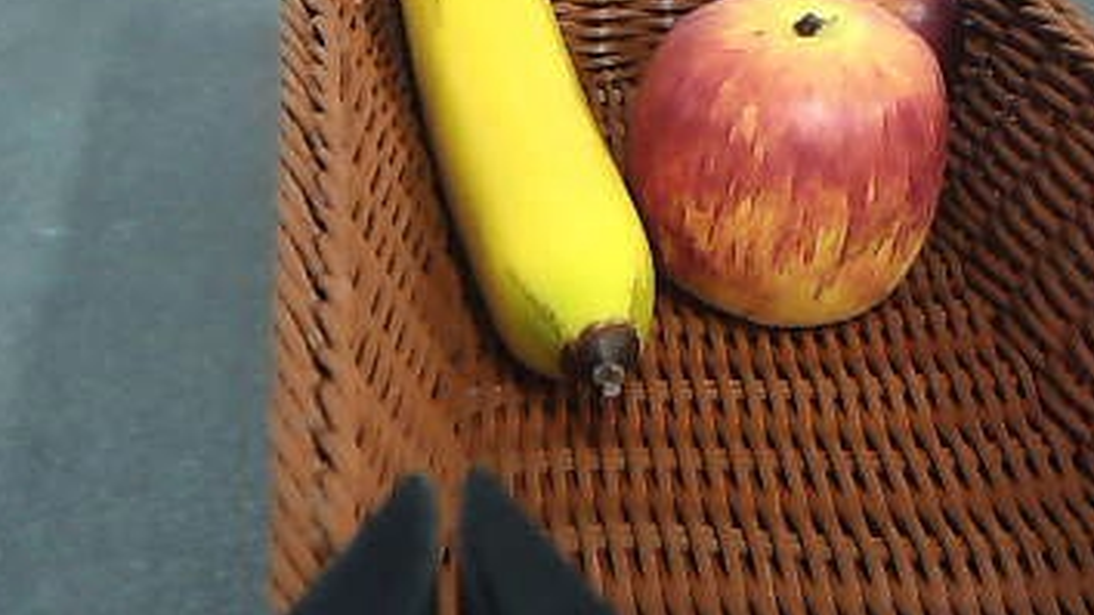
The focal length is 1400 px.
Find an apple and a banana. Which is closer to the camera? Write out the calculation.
Apple: at (792, 149), depth ≈ 29.0 cm
Banana: at (508, 100), depth ≈ 32.2 cm
Depths: 29.0 < 32.2
Closer to the camera: apple
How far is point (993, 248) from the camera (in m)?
0.34
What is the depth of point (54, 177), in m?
0.39
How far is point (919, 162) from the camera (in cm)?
29.6
